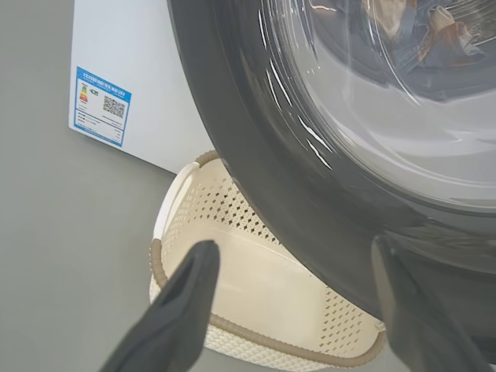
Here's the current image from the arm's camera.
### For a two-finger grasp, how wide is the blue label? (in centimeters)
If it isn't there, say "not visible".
The real-world width of the blue label is close to 7 centimetres.

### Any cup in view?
No

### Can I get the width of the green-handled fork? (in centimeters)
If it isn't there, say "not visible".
not visible

